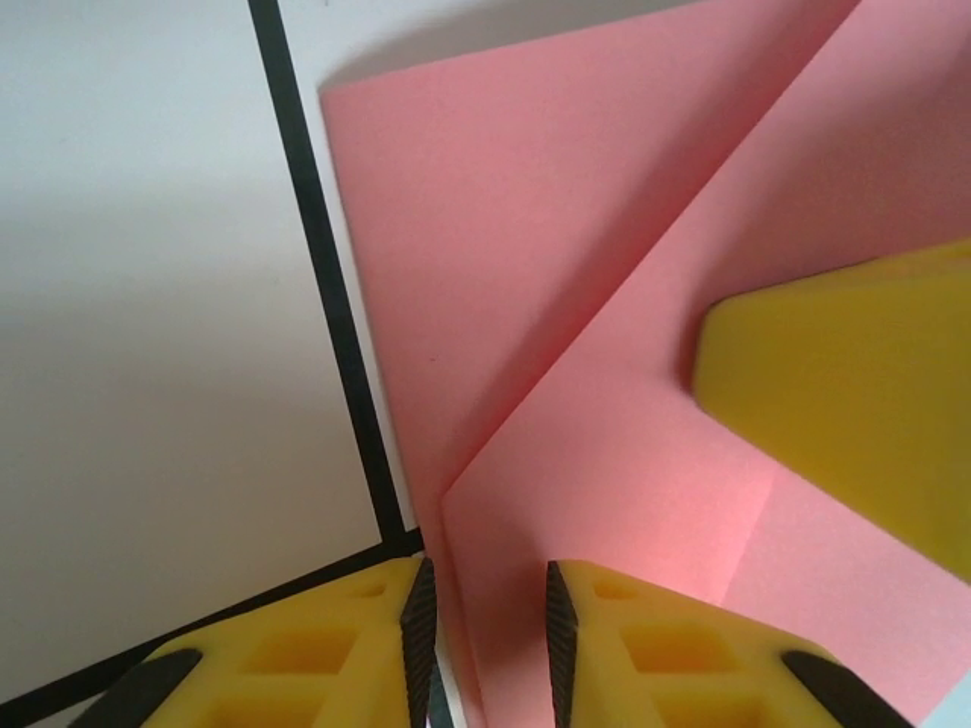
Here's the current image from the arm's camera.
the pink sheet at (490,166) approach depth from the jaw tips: 3 centimeters
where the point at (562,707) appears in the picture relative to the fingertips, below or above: below
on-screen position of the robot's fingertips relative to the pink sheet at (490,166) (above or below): below
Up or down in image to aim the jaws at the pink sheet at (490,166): up
